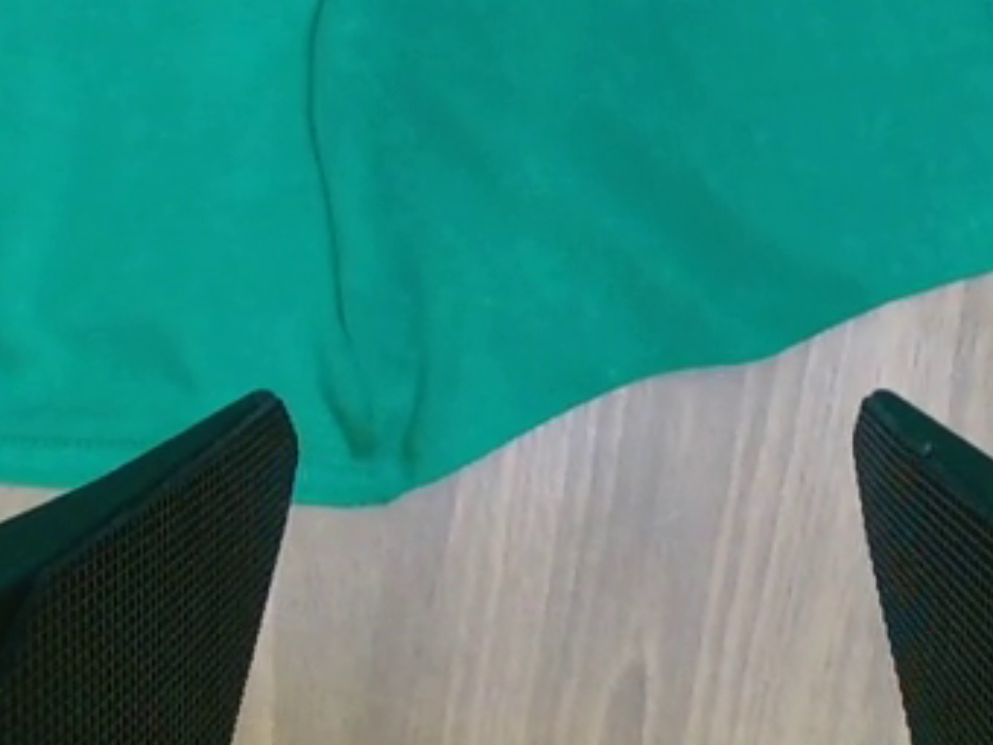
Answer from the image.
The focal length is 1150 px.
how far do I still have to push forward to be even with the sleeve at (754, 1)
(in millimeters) 88 millimeters
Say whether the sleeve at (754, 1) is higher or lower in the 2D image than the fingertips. Higher
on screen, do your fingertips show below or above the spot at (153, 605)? Above
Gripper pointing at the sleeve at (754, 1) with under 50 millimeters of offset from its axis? Yes
